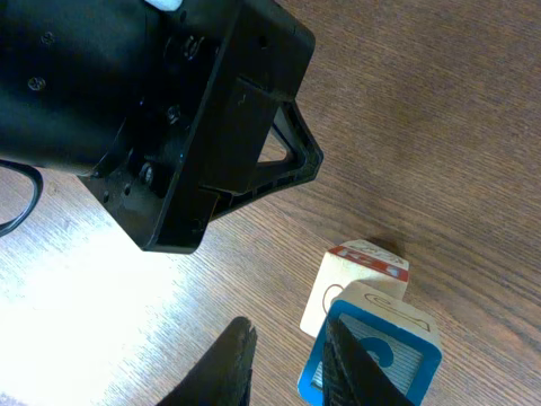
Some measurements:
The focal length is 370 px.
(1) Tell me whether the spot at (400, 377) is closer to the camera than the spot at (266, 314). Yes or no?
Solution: Yes
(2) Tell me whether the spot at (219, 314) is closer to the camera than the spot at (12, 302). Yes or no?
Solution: Yes
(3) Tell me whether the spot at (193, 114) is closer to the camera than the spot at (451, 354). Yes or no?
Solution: Yes
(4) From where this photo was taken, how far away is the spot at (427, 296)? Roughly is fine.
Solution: About 196 mm
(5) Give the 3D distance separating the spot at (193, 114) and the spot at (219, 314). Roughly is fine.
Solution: About 191 mm
